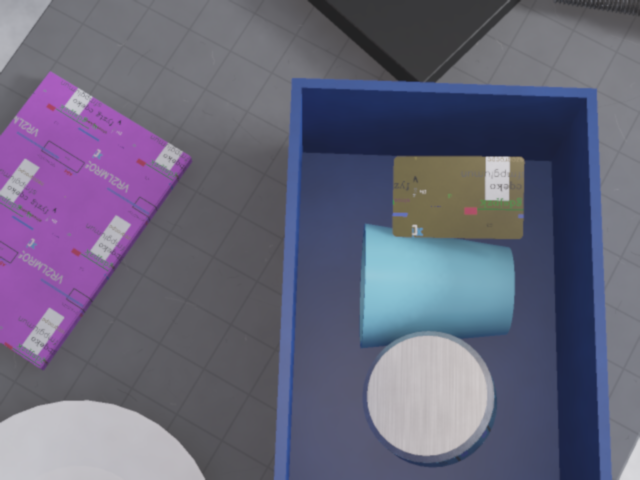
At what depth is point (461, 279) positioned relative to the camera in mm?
775

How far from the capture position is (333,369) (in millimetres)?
834

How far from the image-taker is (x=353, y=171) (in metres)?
0.88

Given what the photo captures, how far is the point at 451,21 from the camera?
0.89m

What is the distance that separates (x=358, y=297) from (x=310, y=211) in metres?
0.07

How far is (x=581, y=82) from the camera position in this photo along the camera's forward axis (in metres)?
0.91

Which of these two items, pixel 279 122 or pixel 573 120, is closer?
pixel 573 120

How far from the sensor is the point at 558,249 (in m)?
0.84

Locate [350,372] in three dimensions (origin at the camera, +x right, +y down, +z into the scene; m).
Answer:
(0.022, 0.094, 0.834)

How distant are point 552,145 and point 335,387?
23.4 centimetres

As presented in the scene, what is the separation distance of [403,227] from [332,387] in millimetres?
130

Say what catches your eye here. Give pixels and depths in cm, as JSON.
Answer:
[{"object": "cup", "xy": [432, 287], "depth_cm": 77.1}, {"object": "can", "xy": [430, 399], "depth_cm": 75.2}]

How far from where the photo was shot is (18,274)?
84.5 cm

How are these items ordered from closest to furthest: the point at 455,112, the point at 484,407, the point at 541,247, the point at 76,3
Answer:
the point at 484,407
the point at 455,112
the point at 541,247
the point at 76,3

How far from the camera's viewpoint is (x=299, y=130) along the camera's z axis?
2.498ft

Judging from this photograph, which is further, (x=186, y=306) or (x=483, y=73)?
(x=483, y=73)

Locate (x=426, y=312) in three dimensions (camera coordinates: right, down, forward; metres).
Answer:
(0.070, 0.048, 0.774)

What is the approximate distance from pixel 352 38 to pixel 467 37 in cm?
8.9
